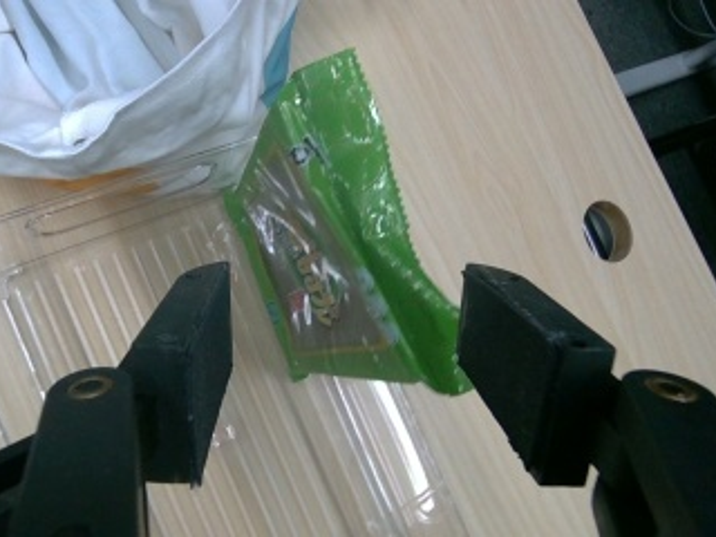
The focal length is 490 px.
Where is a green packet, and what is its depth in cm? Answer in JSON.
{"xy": [365, 318], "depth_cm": 17.3}
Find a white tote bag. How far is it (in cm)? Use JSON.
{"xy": [39, 88], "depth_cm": 25.3}
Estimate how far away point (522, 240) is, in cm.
35.3
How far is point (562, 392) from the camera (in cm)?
7.0
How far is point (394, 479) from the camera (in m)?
0.297
